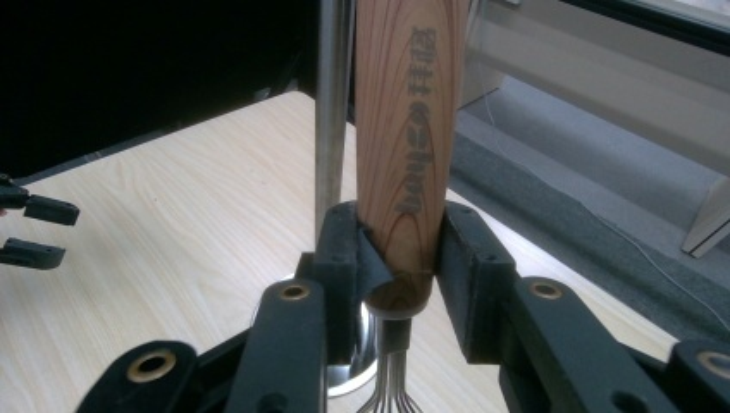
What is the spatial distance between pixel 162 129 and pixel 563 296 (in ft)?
4.864

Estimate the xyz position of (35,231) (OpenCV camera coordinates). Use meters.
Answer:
(-0.394, 0.030, 0.445)

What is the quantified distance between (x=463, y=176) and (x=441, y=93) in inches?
64.30

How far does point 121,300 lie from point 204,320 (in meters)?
0.094

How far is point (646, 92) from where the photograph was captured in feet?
4.287

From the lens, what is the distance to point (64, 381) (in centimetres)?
33.7

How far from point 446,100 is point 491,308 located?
0.046m

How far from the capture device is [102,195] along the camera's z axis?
1.623ft

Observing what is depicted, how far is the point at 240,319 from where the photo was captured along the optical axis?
39.2 cm

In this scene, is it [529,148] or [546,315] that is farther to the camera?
[529,148]

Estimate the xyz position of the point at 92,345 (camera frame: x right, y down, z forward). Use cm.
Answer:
(-26.4, 13.5, 36.0)

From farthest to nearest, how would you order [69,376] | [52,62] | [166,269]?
[52,62] > [166,269] > [69,376]

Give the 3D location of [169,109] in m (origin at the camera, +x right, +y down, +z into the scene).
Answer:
(-0.675, -0.336, 1.291)

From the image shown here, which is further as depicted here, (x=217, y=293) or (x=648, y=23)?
(x=648, y=23)

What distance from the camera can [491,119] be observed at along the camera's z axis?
2.005 m

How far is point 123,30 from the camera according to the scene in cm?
104.1

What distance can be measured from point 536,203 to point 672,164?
902 mm

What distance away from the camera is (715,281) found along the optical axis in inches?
53.88

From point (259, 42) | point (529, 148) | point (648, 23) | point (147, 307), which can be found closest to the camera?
point (147, 307)

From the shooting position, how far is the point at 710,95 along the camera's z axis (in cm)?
118.7

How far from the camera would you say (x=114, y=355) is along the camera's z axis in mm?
356

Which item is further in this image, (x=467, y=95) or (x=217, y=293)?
(x=467, y=95)

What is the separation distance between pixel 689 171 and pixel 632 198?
476 mm
